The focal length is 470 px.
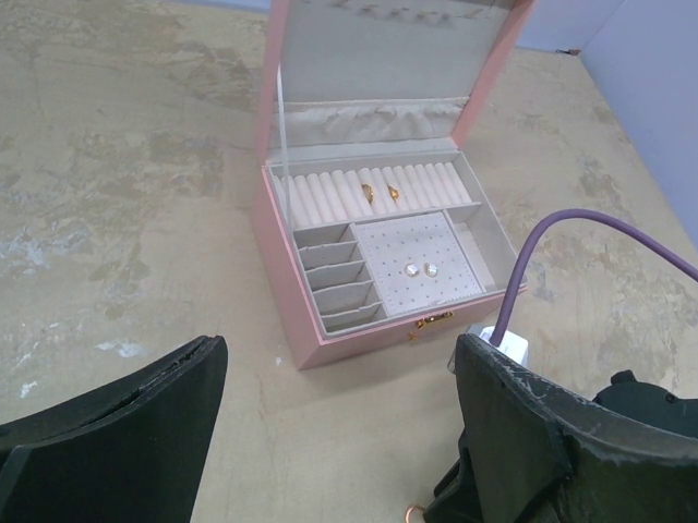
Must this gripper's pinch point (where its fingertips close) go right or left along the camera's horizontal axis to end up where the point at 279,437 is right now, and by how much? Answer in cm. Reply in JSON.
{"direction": "left", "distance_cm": 5.5}

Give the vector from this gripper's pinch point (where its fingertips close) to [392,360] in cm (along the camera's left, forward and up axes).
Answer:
(-4.6, 31.5, -7.2)

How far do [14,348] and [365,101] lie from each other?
1.162ft

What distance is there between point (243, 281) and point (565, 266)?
0.42m

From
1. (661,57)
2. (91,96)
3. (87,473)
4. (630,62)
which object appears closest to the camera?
(87,473)

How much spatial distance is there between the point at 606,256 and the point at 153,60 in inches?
25.00

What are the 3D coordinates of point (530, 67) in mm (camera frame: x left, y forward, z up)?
(-319, 811, 341)

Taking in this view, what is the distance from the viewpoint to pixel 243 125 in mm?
539

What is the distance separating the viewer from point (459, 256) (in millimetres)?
455

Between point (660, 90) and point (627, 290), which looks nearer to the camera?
point (627, 290)

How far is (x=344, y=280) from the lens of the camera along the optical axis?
413 mm

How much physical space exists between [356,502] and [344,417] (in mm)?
70

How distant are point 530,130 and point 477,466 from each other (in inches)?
27.65

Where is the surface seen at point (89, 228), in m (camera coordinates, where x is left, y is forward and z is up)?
(0.233, 0.427, 0.030)

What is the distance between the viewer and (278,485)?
37.9cm

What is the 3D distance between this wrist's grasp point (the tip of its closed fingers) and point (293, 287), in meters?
0.25

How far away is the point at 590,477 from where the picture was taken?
0.06 meters

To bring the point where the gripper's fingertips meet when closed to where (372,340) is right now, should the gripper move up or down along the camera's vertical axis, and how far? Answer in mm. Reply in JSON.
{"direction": "down", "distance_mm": 44}

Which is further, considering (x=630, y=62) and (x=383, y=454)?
(x=630, y=62)

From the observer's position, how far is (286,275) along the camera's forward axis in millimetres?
405

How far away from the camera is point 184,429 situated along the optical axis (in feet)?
0.37

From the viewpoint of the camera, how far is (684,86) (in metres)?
0.74

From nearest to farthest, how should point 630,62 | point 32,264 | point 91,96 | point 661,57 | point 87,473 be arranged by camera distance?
point 87,473
point 32,264
point 91,96
point 661,57
point 630,62

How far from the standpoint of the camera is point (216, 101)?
0.54 meters

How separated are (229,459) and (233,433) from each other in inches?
0.79

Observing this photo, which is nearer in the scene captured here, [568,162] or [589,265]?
[589,265]

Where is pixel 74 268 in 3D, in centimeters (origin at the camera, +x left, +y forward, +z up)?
(23.5, 40.6, -0.6)
